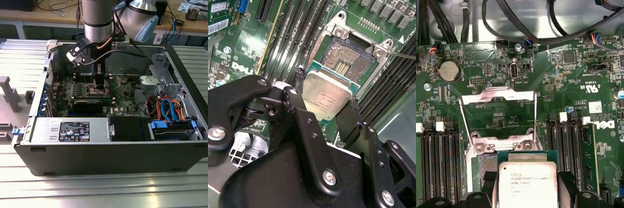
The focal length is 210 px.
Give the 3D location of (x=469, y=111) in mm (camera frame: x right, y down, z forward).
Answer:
(-50, 8, 208)

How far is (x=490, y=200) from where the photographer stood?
0.11m

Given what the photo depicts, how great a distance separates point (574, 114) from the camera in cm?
19.3

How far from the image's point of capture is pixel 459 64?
0.21m

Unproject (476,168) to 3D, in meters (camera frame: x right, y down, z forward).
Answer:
(-0.043, 0.063, 0.204)

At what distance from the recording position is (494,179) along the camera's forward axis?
134 mm

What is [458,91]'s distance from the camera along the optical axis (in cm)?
20.9

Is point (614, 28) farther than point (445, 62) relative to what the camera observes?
Yes

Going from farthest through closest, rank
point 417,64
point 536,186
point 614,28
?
point 614,28
point 417,64
point 536,186

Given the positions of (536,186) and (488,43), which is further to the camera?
(488,43)

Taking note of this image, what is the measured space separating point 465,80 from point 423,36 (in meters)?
0.07

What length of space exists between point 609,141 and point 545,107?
72mm

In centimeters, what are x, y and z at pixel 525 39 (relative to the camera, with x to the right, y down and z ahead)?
(0.5, -5.9, 19.1)

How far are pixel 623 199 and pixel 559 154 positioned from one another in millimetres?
103

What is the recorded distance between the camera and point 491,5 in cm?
22.8

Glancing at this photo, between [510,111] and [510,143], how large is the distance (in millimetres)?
31

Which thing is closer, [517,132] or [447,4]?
[517,132]

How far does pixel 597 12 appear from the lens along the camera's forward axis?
0.23 metres

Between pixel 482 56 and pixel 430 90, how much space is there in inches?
2.50

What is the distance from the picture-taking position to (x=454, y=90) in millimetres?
209

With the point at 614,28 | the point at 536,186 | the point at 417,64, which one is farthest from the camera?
the point at 614,28

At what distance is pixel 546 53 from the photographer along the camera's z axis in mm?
214

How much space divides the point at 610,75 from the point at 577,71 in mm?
33
